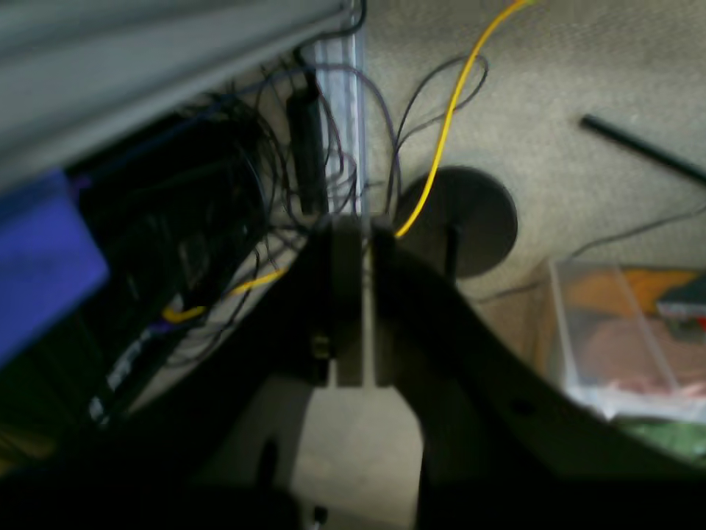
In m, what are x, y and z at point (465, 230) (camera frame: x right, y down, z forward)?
(0.198, -0.061, 0.699)

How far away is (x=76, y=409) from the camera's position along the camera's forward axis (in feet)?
1.456

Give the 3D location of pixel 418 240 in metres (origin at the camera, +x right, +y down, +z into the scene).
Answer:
(0.121, -0.045, 0.735)

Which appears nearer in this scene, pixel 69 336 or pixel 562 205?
pixel 69 336

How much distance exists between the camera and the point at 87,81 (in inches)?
7.26

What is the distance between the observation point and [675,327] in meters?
0.564

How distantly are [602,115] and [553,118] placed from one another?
6.5cm

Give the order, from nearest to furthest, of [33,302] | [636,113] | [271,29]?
[33,302] → [271,29] → [636,113]

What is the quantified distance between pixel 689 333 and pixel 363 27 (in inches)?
24.71

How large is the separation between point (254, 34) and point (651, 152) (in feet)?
1.869

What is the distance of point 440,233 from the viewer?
71.5 centimetres

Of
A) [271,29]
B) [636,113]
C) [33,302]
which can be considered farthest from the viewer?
[636,113]

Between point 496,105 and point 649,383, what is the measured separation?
42.8 centimetres

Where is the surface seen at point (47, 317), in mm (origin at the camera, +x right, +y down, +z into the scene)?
(-119, 20, 159)

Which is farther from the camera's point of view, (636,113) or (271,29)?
(636,113)

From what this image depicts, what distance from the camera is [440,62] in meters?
0.566

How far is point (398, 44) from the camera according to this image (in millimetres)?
563

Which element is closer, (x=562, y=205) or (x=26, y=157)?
(x=26, y=157)

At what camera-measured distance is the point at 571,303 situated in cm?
63.0

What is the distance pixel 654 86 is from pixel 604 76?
2.56 inches

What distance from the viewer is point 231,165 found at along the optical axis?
26.15 inches

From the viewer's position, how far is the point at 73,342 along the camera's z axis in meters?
0.432

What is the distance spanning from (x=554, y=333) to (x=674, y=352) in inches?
5.92
